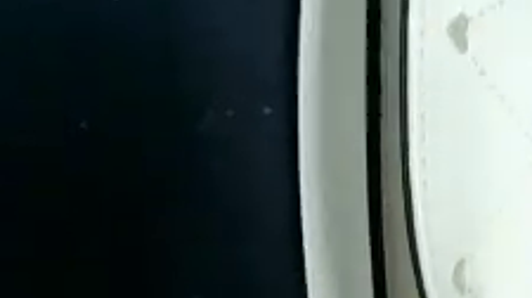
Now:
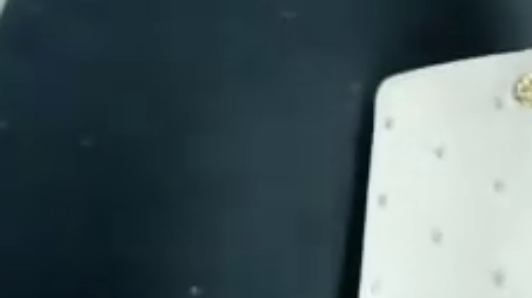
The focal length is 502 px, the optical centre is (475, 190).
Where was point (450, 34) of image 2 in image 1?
out of view
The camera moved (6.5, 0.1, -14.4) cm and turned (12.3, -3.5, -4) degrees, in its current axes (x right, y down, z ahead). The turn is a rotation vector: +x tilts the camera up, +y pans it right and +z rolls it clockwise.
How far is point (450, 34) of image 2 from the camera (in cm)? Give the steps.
Same point in image 1: out of view, so can't triangulate
Depth by eye ≈ 38.3 cm
